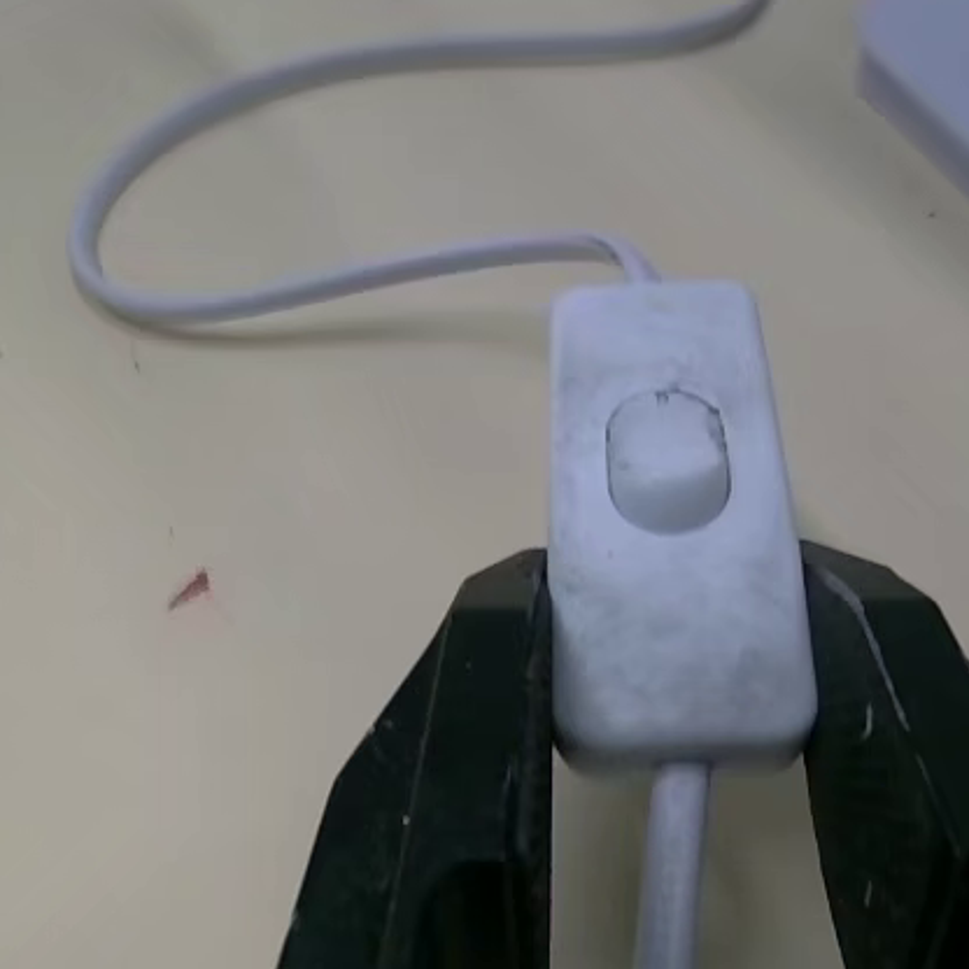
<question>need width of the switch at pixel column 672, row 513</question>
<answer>In reality, the switch at pixel column 672, row 513 is 1.1 cm wide.</answer>
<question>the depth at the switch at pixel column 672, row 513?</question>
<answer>The camera's distance to the switch at pixel column 672, row 513 comes out to 8.7 cm.</answer>
